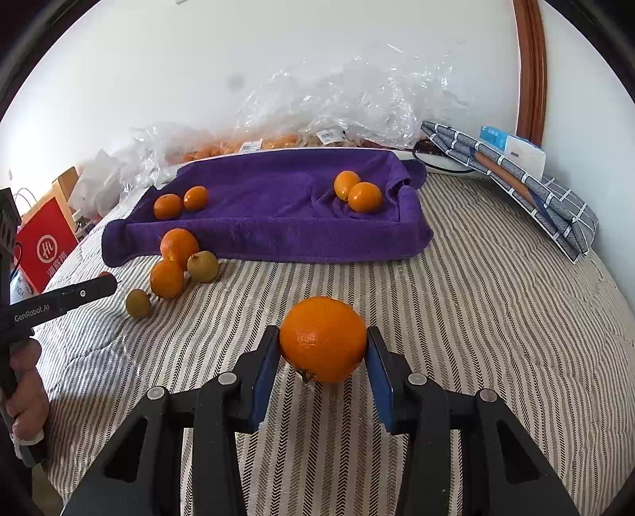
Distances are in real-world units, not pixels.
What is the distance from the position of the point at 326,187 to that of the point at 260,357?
0.772ft

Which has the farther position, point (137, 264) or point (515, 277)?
point (137, 264)

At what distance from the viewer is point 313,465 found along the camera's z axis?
93 mm

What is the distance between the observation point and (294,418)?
0.112m

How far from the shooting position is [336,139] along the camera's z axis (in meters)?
0.387

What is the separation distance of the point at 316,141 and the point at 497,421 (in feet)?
1.433

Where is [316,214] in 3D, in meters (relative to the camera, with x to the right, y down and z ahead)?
(-0.005, -0.056, 0.246)

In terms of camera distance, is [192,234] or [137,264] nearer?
[192,234]

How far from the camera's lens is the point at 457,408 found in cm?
6.4

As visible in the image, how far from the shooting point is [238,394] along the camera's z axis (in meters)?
0.072

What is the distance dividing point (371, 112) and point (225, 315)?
39.7cm

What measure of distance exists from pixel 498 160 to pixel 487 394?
315mm

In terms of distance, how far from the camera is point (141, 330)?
0.509ft

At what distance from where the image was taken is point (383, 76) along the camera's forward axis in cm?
30.7

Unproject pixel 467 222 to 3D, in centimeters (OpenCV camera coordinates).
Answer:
(16.4, -5.4, 23.7)

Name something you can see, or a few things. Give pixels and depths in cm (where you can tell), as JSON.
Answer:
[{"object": "large orange", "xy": [324, 338], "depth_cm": 10.0}, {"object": "red paper bag", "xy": [46, 242]}]

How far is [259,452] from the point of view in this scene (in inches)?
3.88

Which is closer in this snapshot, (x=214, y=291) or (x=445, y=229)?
(x=214, y=291)
